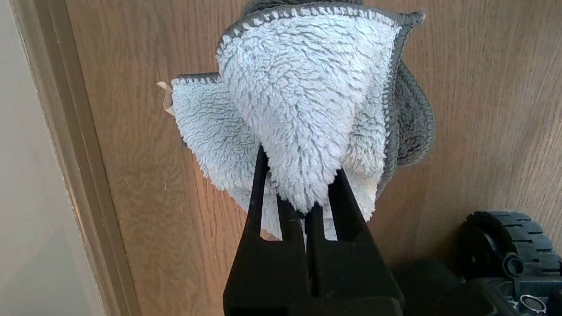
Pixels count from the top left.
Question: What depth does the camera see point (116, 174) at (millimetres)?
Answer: 509

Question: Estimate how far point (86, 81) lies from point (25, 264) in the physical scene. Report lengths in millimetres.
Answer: 246

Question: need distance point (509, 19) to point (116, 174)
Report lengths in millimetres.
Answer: 597

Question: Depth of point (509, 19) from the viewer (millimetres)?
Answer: 423

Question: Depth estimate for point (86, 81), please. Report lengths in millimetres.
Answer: 438

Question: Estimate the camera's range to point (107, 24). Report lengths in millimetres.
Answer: 406

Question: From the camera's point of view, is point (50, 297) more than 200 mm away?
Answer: yes

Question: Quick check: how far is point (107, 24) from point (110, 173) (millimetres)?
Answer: 226

